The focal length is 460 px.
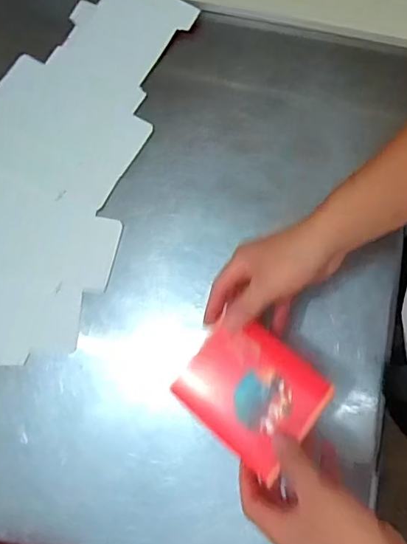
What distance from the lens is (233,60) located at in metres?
0.551

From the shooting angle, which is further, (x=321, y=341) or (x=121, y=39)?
(x=121, y=39)

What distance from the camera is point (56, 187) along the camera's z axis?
21.92 inches

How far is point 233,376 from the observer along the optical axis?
1.322ft

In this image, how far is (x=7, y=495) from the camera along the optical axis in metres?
0.533

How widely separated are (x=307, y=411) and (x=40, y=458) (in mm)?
292

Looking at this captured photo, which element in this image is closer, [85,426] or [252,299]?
[252,299]

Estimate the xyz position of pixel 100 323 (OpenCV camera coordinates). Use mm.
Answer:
(-108, 51, 538)

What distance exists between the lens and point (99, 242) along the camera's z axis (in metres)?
0.545

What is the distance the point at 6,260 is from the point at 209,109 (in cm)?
28.8

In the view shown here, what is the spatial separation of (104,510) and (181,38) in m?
0.525

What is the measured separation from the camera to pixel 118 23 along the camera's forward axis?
1.822ft

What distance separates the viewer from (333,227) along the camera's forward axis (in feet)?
1.168

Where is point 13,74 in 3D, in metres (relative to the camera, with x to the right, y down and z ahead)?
(-0.234, -0.248, 0.579)

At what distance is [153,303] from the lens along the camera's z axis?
530 millimetres

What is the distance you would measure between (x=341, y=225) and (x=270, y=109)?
23.7 centimetres

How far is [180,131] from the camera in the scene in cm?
54.1

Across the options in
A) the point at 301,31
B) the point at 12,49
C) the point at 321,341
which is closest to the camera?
the point at 321,341

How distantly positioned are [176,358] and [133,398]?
0.194ft

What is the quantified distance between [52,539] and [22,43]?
692 millimetres

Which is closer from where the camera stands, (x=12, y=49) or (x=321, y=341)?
(x=321, y=341)

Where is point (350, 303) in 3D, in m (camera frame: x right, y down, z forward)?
(0.160, 0.031, 0.496)

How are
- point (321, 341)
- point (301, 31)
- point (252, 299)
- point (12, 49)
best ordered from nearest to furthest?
1. point (252, 299)
2. point (321, 341)
3. point (301, 31)
4. point (12, 49)
